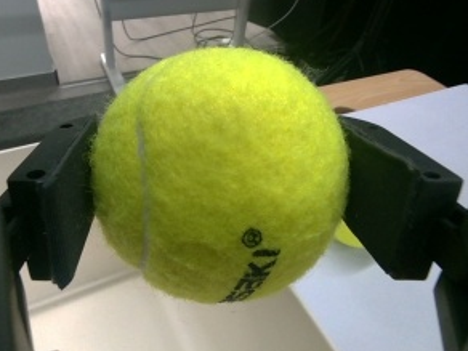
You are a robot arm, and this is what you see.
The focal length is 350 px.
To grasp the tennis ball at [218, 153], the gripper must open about 2.6in.
